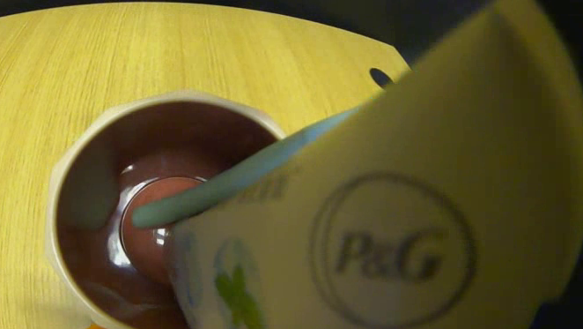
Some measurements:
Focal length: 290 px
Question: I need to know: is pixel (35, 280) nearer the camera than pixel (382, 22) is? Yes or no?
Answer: Yes

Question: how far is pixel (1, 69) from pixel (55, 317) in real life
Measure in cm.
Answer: 28.1 centimeters

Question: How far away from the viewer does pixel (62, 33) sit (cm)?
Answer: 19.9 centimeters

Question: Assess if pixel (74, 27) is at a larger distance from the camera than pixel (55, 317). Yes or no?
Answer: Yes

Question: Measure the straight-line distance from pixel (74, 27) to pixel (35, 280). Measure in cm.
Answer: 29.7 centimeters

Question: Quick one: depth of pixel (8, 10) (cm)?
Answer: 18.2 centimeters

